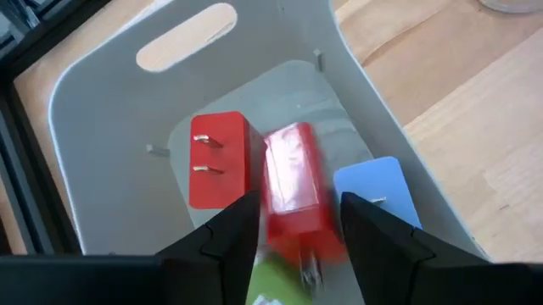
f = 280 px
Input: Which side of the fingers is the blue block located at (372, 179) on, and how far over, in metres? Leave out the unit. Use signs: + is right.
Output: 0.028
Input: What left-right and up-down translation of the end effector aligns it with the red block located at (232, 158), leaving depth alone, in metres? Leave out the unit. Count right and down as positive.
Output: [-0.029, -0.012]
Input: If the hand keeps moving straight where it points, how far until the fingertips are level with the red block located at (232, 158), in metres? Leave out the unit.
Output: 0.021
